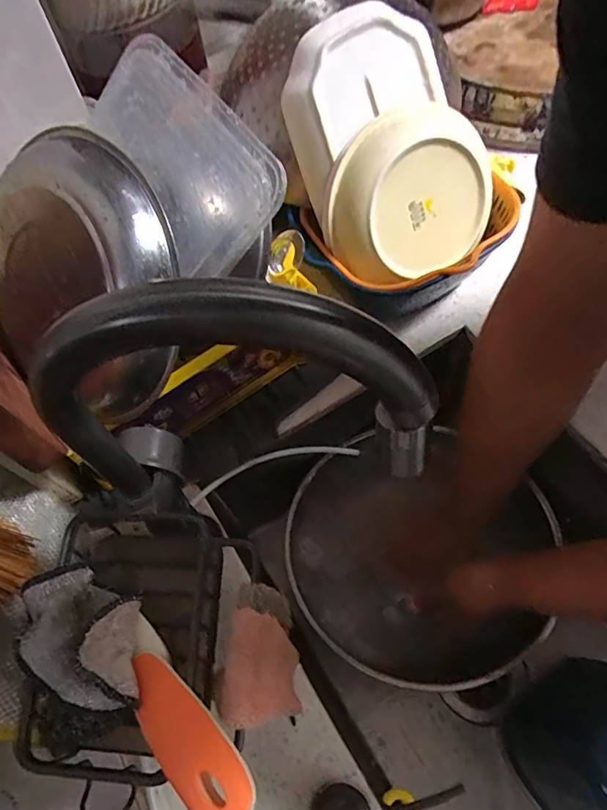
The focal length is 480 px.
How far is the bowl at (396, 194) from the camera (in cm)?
48.6
